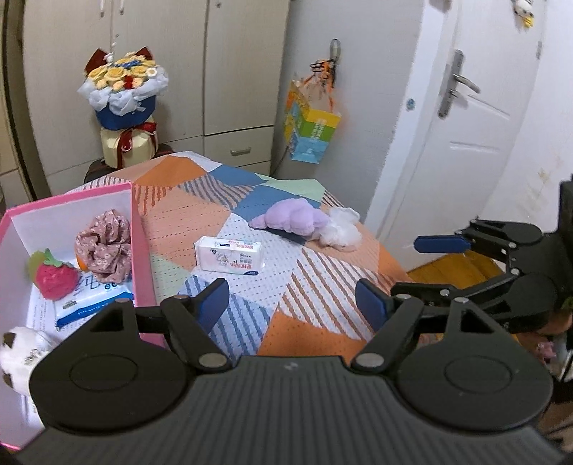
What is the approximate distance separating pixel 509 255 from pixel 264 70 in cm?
111.6

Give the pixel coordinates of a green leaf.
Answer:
[52, 260]

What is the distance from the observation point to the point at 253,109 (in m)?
1.102

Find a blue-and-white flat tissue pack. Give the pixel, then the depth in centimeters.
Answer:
(95, 297), 24.2 centimeters

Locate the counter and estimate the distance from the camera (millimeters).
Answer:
(315, 307), 321 millimeters

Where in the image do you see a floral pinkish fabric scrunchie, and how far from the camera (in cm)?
[104,246], 24.0 cm

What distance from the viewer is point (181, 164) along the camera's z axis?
52.6cm

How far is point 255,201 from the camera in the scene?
1.459ft

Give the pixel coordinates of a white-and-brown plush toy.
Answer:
(15, 353)

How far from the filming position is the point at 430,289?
18.1 cm

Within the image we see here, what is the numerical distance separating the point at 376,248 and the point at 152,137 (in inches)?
28.67

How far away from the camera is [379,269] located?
38.8cm

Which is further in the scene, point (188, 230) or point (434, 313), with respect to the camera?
point (188, 230)

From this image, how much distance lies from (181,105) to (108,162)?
368 millimetres

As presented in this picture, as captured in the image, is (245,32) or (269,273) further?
(245,32)

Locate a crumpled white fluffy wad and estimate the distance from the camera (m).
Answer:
(341, 229), 0.393 m

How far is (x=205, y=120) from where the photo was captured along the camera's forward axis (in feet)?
3.321

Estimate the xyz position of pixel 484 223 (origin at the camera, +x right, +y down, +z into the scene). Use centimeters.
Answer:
(19.7, 0.3, 21.8)

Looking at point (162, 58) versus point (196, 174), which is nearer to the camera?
point (196, 174)

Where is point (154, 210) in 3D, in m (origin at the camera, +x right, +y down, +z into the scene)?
(-0.209, -0.015, 0.376)

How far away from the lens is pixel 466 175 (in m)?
0.952

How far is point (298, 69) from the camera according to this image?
981mm

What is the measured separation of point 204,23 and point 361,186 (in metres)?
0.821
